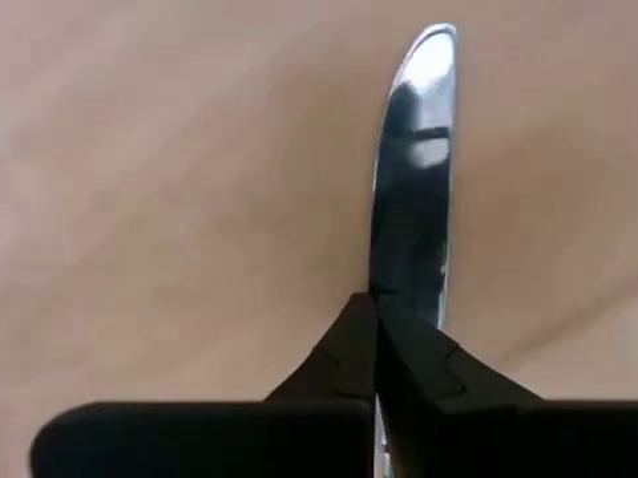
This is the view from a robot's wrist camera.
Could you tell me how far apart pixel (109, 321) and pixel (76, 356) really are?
It's about 0.6 in.

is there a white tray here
no

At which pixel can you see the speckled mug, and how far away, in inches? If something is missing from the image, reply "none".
none

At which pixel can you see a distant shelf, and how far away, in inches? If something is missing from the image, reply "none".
none

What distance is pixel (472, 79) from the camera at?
Maybe 3.6 in.

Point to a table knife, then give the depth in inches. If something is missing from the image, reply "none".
(415, 174), 3.8 in

